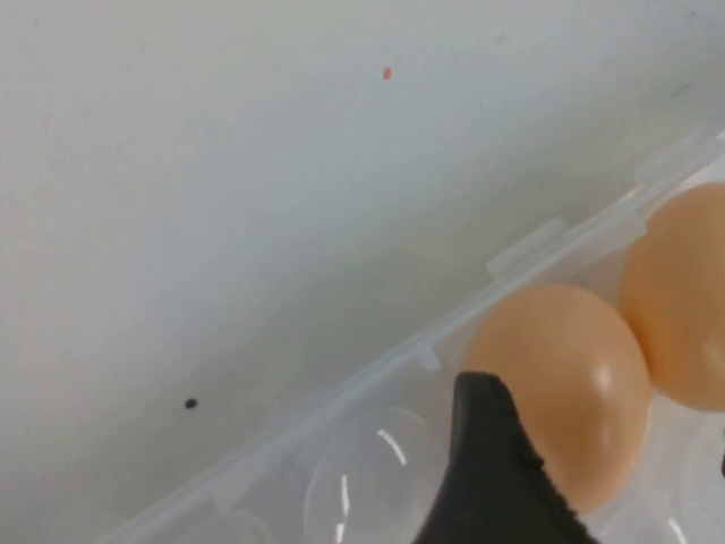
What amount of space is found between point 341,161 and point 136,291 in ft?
0.231

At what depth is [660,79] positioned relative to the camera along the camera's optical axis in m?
0.202

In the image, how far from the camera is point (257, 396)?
7.63 inches

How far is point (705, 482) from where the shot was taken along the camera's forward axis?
0.601 ft

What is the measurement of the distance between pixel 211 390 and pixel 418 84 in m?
0.108

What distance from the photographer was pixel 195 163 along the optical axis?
0.204m

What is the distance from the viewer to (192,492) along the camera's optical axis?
0.616 ft

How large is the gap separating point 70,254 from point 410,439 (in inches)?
4.37

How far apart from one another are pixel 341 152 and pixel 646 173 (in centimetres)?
8.8

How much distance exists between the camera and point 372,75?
0.206 metres

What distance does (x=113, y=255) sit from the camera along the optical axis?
0.660 ft

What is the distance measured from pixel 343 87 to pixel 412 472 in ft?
0.368

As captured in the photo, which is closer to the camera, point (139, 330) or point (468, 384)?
point (468, 384)

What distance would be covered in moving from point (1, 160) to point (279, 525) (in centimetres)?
13.4

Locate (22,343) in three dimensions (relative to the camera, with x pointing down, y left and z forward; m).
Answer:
(0.019, 0.098, 0.199)

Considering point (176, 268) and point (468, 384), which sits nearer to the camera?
point (468, 384)

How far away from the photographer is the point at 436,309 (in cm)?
19.5

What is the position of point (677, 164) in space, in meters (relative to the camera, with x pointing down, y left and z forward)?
(-0.033, -0.089, 0.198)

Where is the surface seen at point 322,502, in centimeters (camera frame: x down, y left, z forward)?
(6.0, 1.1, 18.5)

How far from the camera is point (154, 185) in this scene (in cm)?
20.4

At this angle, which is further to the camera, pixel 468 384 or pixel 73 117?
pixel 73 117
